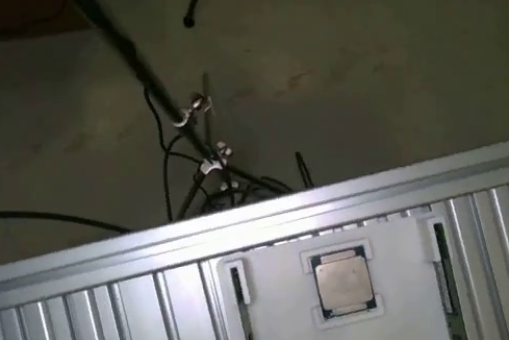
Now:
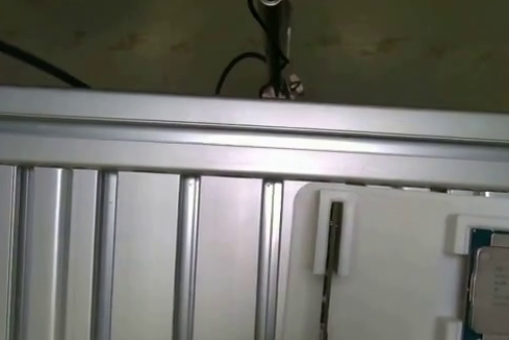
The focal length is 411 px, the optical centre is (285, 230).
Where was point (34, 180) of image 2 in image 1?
[73, 302]
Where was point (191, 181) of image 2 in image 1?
[159, 274]
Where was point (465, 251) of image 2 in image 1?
[310, 270]
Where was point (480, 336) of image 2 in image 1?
[331, 311]
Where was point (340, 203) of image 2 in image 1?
[235, 268]
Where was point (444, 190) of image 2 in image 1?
[297, 237]
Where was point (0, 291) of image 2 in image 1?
out of view
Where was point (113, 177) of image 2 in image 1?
[116, 286]
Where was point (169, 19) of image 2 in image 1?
[108, 112]
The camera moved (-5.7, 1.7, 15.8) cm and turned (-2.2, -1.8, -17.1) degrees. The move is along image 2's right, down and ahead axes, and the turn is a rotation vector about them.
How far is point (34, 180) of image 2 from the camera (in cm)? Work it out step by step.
Same point in image 1: (73, 302)
Lens distortion: small
Without the rotation = (73, 302) rotated by (2.2, 1.8, 17.1) degrees = (80, 223)
Parallax in x = 80 - 34 = 46 px
Pixels from centre = 80 - 285 = -205 px
Depth = (focal length * move right - pixels from centre * move ahead) / parallax = (411 * (-5.7) - (-205) * 15.8) / 46 = (-2342.7 - (-3239)) / 46 = 896.3 / 46 = 19.5 cm
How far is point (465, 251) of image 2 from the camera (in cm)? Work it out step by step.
Same point in image 1: (310, 270)
Lens distortion: small
Without the rotation = (310, 270) rotated by (2.2, 1.8, 17.1) degrees = (312, 262)
Parallax in x = 312 - 465 = -153 px
Pixels from centre = 312 - 285 = 27 px
Depth = (focal length * move right - pixels from centre * move ahead) / parallax = (411 * (-5.7) - 27 * 15.8) / (-153) = (-2342.7 - 426.6) / (-153) = -2769.3 / (-153) = 18.1 cm
